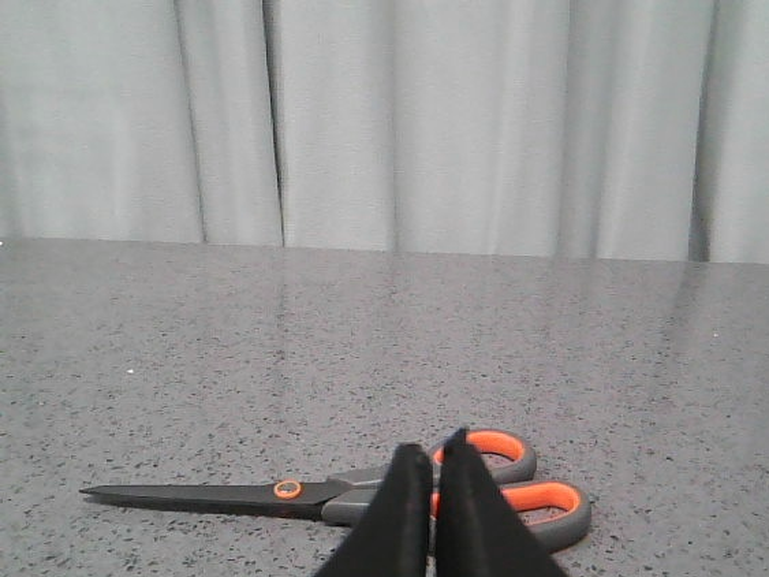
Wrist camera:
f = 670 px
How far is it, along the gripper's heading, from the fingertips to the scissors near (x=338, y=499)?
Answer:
12.3 cm along the approach axis.
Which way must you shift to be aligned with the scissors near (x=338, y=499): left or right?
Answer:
Hmm, left.
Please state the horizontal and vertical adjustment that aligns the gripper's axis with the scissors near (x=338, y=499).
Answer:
It's 3.7 cm left and 9.3 cm down in the gripper's frame.
